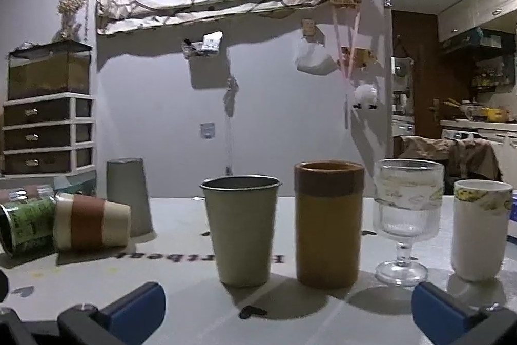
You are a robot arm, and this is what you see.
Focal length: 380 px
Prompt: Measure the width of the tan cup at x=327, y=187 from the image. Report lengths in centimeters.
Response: 6.5

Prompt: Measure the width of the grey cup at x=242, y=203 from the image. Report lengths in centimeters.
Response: 6.3

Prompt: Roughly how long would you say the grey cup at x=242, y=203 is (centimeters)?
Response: 11.9

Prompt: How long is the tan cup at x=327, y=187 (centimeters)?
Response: 13.5

